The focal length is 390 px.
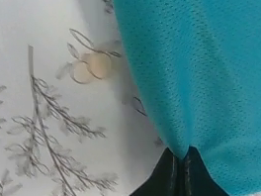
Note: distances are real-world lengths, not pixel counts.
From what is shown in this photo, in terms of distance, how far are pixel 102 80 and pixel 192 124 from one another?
0.038 meters

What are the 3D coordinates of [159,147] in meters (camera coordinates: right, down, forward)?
(0.012, 0.021, 0.162)

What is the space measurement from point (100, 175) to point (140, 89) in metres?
0.046

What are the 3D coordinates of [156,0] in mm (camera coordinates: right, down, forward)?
(9, -33, 131)

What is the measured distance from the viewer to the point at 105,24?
0.464ft

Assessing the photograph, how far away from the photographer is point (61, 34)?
14.2 centimetres

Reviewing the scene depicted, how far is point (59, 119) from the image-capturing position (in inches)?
6.07

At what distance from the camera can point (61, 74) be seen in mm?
148

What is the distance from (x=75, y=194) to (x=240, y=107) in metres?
0.078

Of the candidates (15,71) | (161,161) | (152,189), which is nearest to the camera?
(152,189)

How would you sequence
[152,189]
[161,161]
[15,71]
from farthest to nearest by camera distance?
[15,71], [161,161], [152,189]

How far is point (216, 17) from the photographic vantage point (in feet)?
0.455

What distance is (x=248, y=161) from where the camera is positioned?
15.9 cm

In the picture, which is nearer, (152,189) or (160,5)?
(152,189)

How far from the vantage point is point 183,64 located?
0.458ft

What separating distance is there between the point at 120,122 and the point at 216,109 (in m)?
0.038

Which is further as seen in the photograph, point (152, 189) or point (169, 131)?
point (169, 131)

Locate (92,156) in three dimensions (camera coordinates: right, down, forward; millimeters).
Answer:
(-15, 24, 161)

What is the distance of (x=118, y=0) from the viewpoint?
13.2 centimetres

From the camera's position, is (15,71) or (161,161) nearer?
(161,161)

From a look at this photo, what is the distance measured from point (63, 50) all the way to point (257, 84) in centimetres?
7.5

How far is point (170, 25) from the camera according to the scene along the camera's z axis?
0.134 meters
